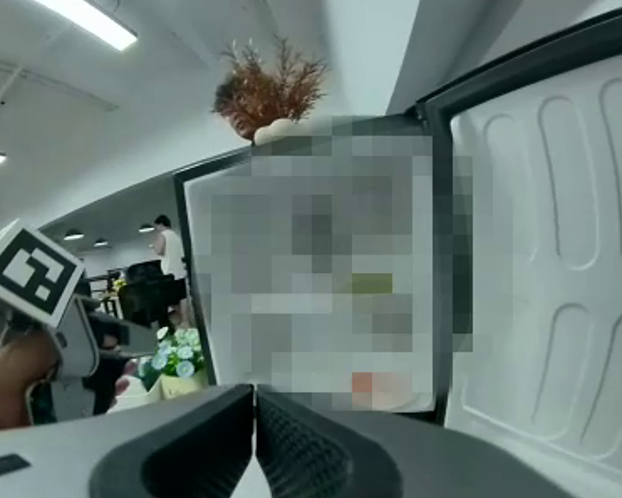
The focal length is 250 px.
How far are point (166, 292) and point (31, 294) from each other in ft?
7.009

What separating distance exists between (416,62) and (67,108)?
4070 millimetres

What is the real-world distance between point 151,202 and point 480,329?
4.134 metres

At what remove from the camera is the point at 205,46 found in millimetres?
2111

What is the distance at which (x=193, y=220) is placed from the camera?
0.405 meters

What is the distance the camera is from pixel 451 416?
9.72 inches

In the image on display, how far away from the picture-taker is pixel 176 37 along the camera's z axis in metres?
1.933

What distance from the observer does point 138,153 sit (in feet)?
8.821

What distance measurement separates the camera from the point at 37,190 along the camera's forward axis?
9.271 ft

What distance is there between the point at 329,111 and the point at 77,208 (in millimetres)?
3718

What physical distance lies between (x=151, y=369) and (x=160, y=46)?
120.98 inches

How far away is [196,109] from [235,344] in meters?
3.057

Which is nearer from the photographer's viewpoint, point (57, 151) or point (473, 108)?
point (473, 108)

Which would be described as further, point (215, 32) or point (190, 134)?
point (190, 134)

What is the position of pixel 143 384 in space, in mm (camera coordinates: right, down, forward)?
(-370, 311, 445)

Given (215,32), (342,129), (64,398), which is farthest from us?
(215,32)

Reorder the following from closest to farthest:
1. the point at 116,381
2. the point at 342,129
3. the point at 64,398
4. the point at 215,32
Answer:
1. the point at 64,398
2. the point at 116,381
3. the point at 342,129
4. the point at 215,32

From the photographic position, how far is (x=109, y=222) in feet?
11.176

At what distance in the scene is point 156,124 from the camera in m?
2.640

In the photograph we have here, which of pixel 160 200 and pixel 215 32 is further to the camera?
pixel 160 200

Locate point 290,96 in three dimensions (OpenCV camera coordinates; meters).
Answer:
(-0.031, -0.306, 0.470)

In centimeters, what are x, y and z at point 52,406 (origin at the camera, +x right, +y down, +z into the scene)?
(-16.0, 10.2, 9.2)

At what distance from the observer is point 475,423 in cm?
23.8
